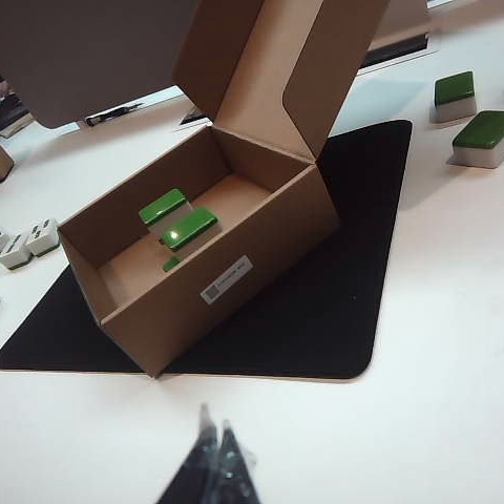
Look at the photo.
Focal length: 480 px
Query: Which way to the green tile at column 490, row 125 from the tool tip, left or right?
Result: right
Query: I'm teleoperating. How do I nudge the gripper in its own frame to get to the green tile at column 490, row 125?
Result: right: 17.6 cm / down: 2.8 cm / forward: 30.2 cm
